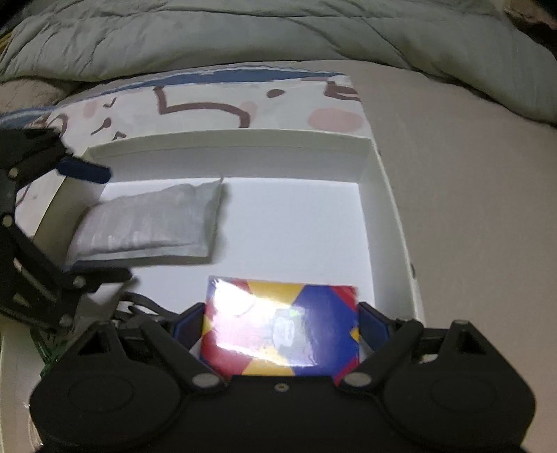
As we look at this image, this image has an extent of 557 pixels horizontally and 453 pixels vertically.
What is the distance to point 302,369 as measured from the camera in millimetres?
129

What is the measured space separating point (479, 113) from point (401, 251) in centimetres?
50.1

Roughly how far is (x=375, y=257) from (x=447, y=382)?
0.13m

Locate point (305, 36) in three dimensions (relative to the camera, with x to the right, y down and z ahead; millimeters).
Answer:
(44, -410, 398)

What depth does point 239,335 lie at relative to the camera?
13.8 cm

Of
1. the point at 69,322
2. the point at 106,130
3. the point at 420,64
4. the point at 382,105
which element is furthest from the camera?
the point at 420,64

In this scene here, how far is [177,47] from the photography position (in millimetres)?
386

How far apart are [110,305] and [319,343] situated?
0.15 m

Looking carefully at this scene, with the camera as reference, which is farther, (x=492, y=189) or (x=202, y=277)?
(x=492, y=189)

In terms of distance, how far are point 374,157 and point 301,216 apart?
75mm

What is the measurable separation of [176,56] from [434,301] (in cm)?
59.3

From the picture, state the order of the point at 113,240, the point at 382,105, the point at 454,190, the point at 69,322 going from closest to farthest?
the point at 69,322
the point at 113,240
the point at 454,190
the point at 382,105

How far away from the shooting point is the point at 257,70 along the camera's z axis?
0.37 metres

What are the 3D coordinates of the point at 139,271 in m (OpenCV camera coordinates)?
(-0.112, 0.024, 0.177)

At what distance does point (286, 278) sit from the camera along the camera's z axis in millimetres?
178

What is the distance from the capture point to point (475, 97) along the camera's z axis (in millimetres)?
428

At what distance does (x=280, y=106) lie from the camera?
0.950ft

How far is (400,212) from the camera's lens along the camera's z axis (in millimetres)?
231

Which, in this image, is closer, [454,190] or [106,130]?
[454,190]

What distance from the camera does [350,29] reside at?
0.39m

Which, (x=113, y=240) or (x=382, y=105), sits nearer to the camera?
(x=113, y=240)

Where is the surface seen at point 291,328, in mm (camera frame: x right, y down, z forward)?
(5, 50, 142)

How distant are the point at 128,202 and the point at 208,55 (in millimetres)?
404
